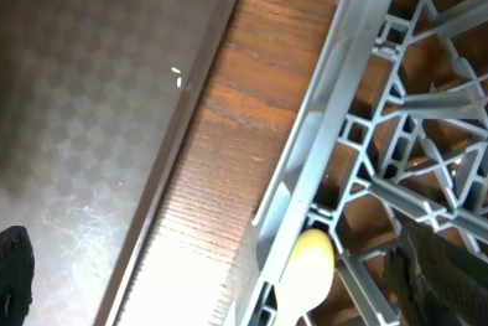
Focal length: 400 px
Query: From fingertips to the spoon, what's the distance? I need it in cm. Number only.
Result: 16.9
